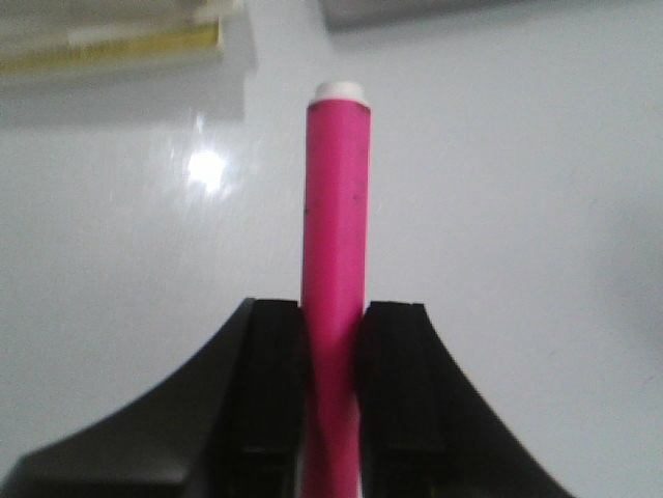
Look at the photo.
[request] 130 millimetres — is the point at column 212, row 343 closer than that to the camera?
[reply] Yep.
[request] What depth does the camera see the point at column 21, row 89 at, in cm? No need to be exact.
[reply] It's 29 centimetres away.
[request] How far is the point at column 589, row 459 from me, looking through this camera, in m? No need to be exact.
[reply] The camera is 0.25 metres from the point at column 589, row 459.
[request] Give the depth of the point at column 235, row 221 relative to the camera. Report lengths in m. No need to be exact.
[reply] Roughly 0.28 metres.
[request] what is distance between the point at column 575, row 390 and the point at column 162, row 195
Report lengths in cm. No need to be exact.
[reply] ~24 centimetres
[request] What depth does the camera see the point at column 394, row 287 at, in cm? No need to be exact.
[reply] Close to 27 centimetres.
